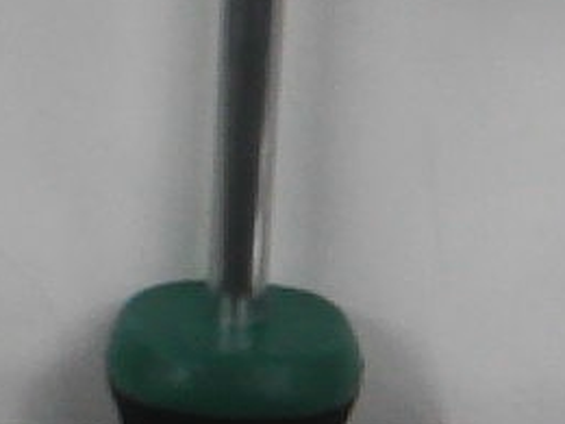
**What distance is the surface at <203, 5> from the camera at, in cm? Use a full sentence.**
In this image, the depth of the surface at <203, 5> is roughly 10.5 centimeters.

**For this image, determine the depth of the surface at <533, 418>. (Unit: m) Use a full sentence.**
The surface at <533, 418> lies at roughly 0.119 meters from the camera.

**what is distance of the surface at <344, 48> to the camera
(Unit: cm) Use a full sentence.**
The camera is separated from the surface at <344, 48> by 10.8 centimeters.

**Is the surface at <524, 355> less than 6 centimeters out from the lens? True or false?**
False.

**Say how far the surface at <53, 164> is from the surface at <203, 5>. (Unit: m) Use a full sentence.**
The real-world distance between the surface at <53, 164> and the surface at <203, 5> is approximately 0.022 meters.

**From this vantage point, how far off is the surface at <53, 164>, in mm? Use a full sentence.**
In this image, the depth of the surface at <53, 164> is roughly 109 millimeters.

